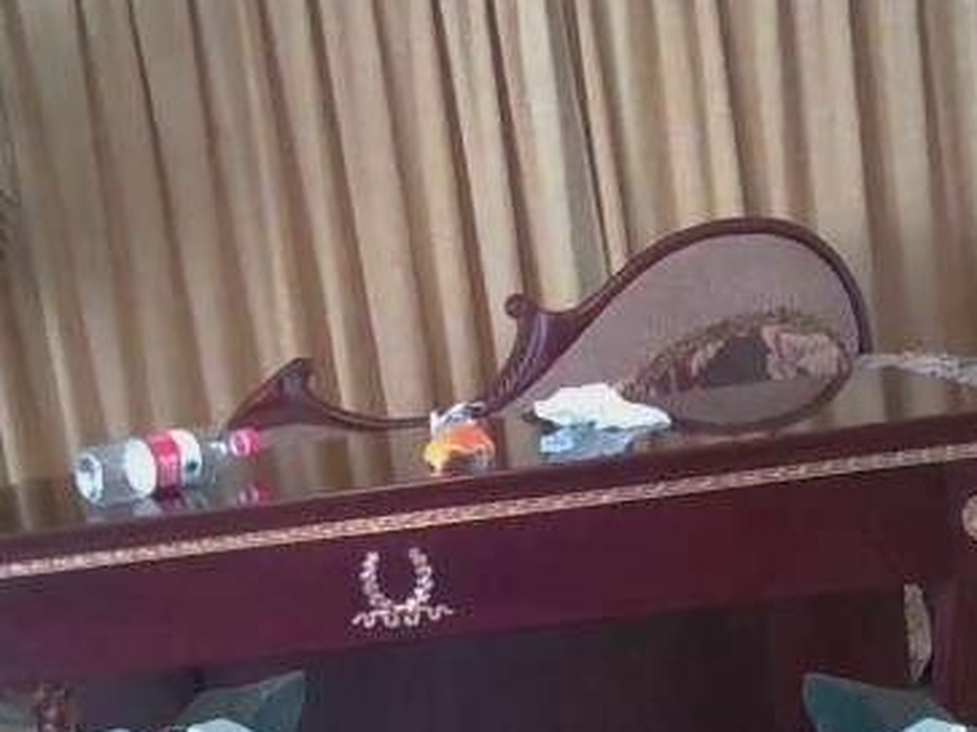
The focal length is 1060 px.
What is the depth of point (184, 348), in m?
3.157
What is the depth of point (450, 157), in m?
3.036
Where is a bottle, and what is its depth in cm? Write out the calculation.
Location: (160, 464)
Endpoints: (76, 484), (230, 447)
Span in the image = √((230 − 76)² + (484 − 447)²) = 158 px
True span ≈ 16.6 cm
Depth = focal length × true span ÷ span in the image = 1060 × 16.6 ÷ 158 = 111.4 cm
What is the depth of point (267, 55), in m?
3.026
